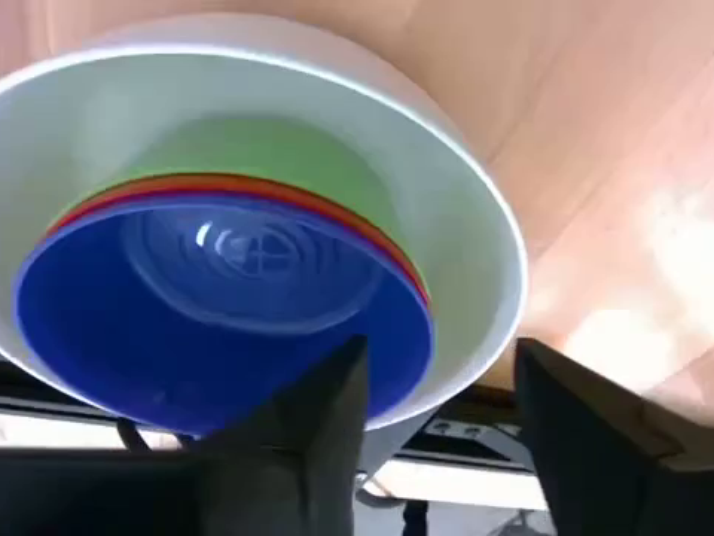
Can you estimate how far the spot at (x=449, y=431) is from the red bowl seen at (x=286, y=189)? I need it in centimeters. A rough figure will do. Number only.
21
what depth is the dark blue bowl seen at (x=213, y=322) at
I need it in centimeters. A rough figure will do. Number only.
17
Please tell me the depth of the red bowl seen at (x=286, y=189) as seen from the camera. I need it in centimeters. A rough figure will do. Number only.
12
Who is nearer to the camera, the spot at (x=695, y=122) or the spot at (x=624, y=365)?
spot at (x=695, y=122)
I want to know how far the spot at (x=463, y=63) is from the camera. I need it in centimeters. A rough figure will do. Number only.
15
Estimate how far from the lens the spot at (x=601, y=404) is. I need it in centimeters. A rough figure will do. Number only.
7
